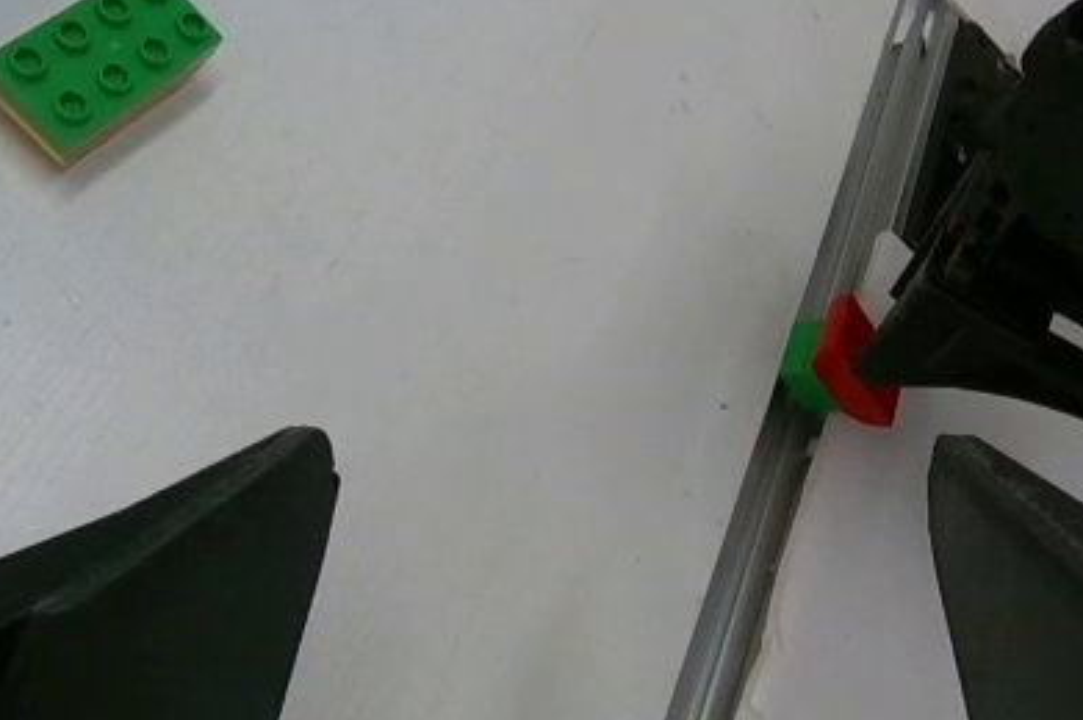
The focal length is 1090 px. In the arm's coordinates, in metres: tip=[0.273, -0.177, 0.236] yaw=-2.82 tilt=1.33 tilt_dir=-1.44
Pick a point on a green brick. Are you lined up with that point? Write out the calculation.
Green brick: at (78, 76)
Where the gripper would land if lowered vertically: (161, 617)
Error right in the picture: about -0.057 m
Error up in the picture: about 0.145 m
Picture right, in the arm's axes = (cos(yaw), sin(yaw)) = (cos(-2.82), sin(-2.82)) = (-0.949, -0.316)
Picture up, in the arm's axes = (-sin(yaw), cos(yaw)) = (0.316, -0.949)
Move = error right * picture right + error up * picture up = -0.057 * (-0.949, -0.316) + 0.145 * (0.316, -0.949) = (0.100, -0.120) m
New position = tip + move = (0.273, -0.177) + (0.100, -0.120) = (0.373, -0.297) m
Length of the move = sqrt(0.100^2 + (-0.120)^2) = 0.156 m
Lined up (within 0.02 m)? 0.156 >= 0.02, so no
